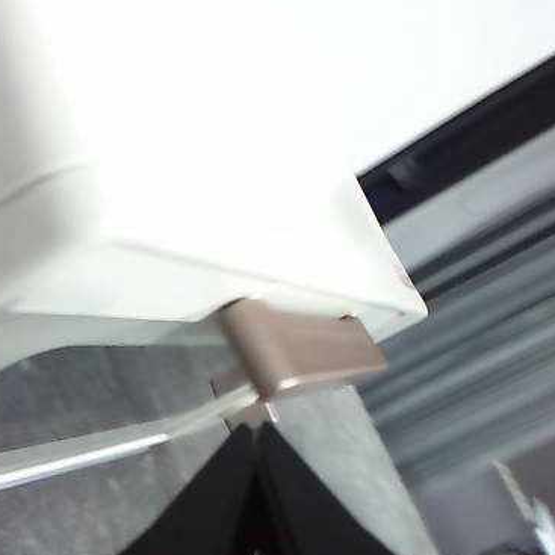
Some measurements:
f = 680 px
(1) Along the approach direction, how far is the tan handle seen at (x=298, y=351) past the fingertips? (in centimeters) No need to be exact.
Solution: Around 8 centimeters to go.
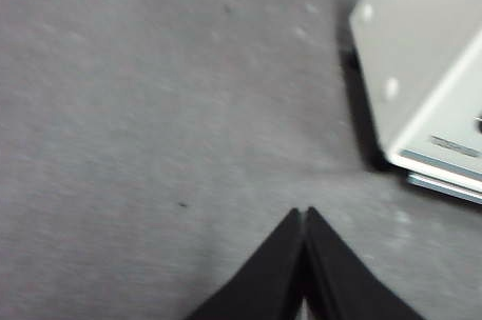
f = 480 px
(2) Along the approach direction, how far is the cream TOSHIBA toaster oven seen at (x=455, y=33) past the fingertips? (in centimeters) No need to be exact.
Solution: Around 18 centimeters to go.
